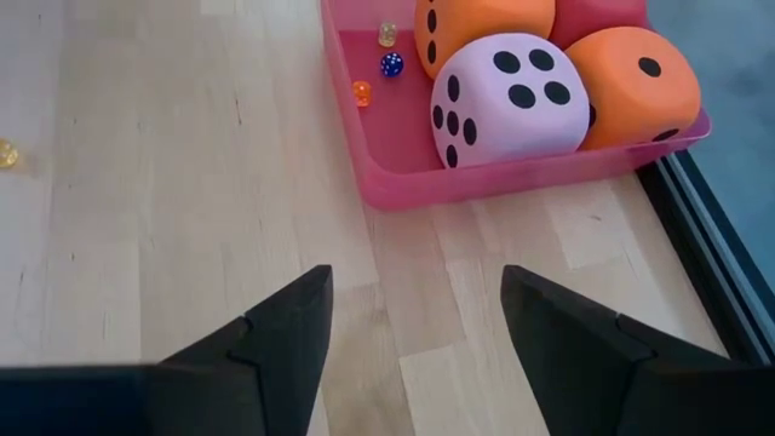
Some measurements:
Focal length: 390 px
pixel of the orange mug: Orange mug not visible.
